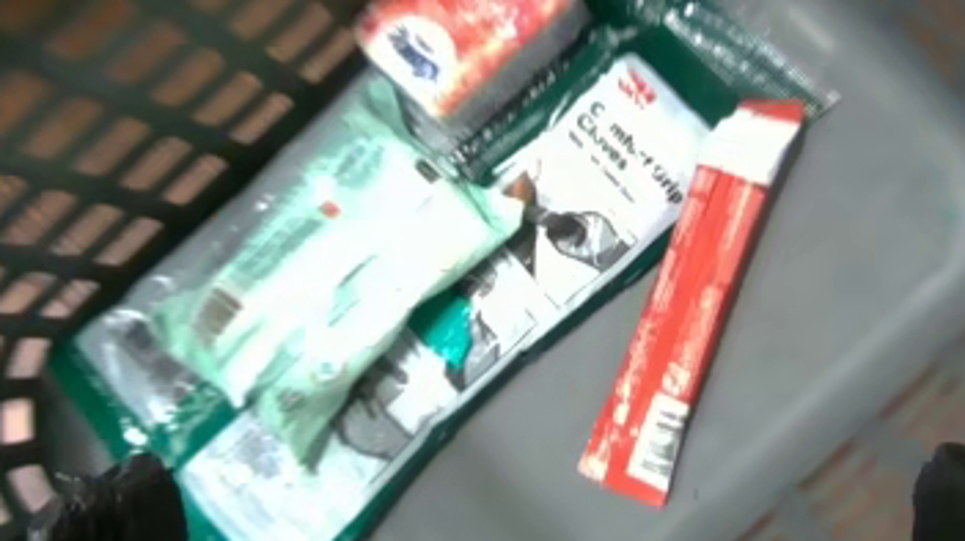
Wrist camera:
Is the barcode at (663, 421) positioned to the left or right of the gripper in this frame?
Right.

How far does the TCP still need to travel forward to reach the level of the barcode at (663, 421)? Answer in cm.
18.8 cm.

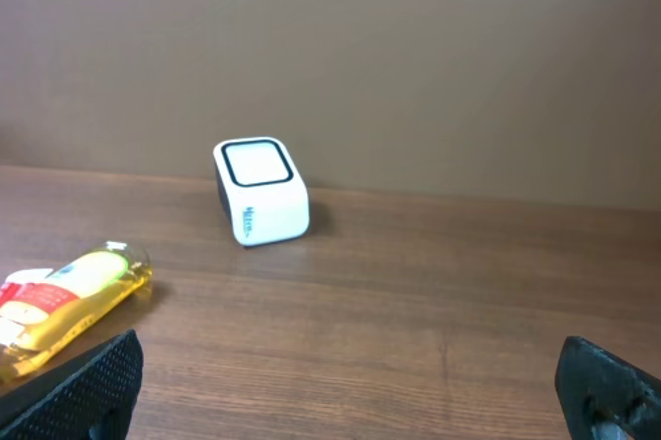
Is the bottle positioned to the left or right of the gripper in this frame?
Left.

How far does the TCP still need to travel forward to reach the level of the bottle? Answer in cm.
17.2 cm.

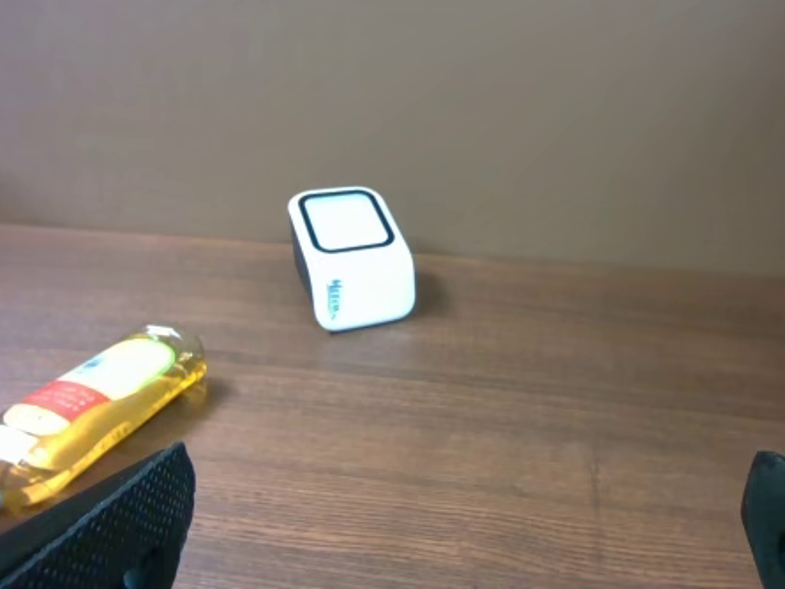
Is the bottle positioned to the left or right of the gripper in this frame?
Left.

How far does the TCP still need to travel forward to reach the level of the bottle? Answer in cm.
16.0 cm.

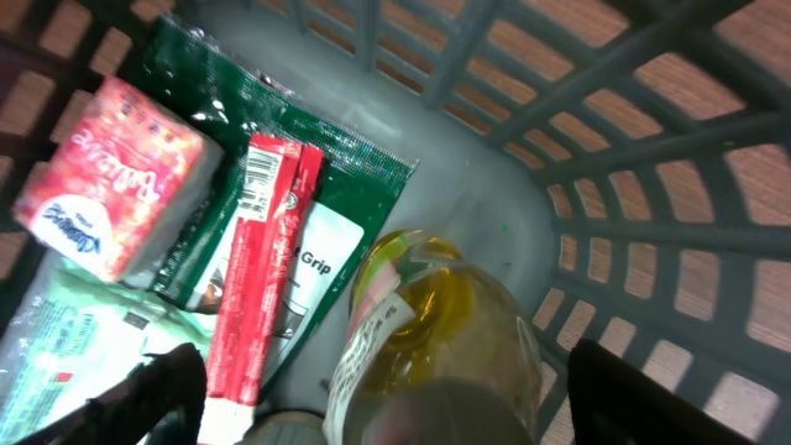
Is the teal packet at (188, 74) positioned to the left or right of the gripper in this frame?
Left.

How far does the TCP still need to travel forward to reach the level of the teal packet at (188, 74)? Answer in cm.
13.1 cm.

